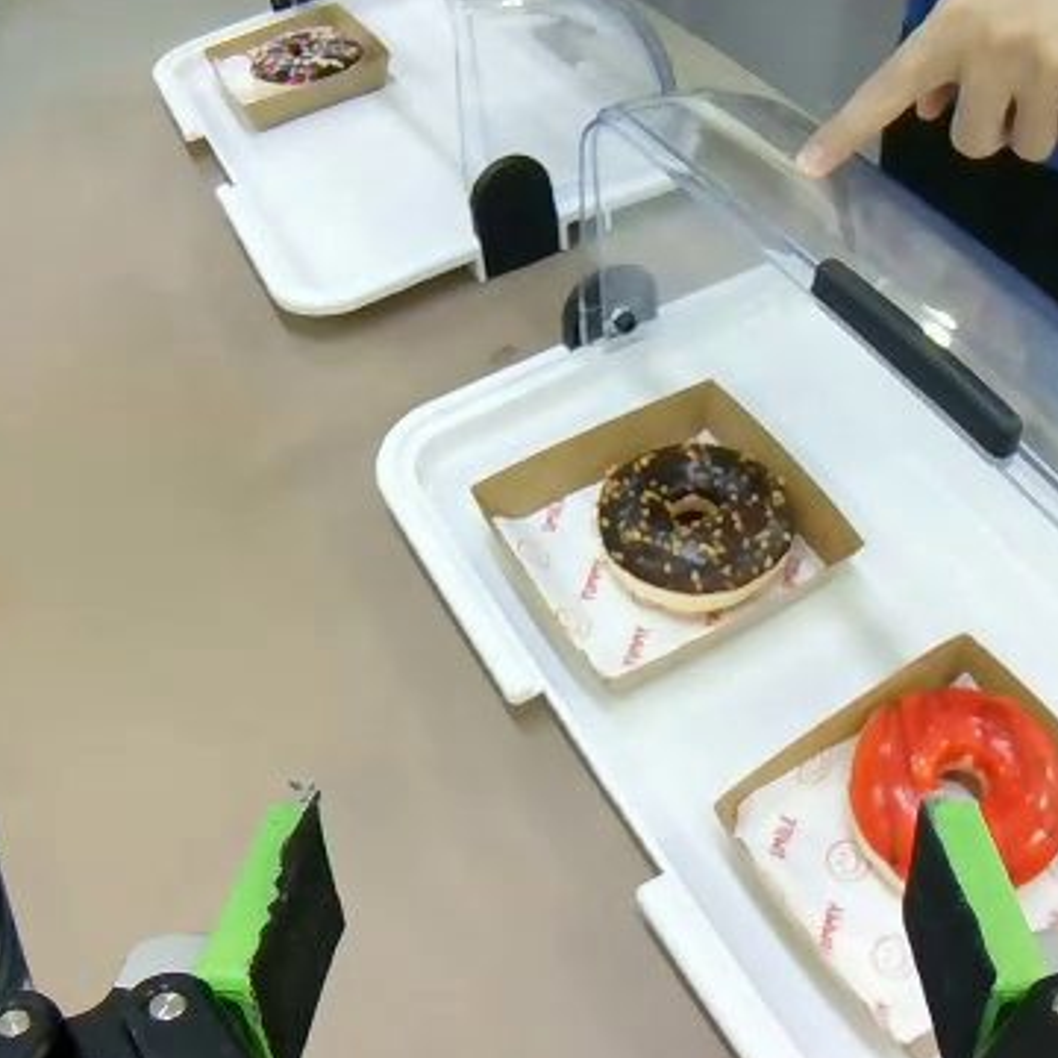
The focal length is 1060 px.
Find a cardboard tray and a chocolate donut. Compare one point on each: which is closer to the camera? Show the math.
Cardboard tray: at (265, 104), depth ≈ 76.1 cm
Chocolate donut: at (692, 515), depth ≈ 49.4 cm
Depths: 49.4 < 76.1
Closer: chocolate donut
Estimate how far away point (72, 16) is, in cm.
307.0
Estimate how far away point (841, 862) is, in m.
0.415
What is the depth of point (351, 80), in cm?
78.3
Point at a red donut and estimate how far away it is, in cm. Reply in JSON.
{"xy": [980, 742], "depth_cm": 41.0}
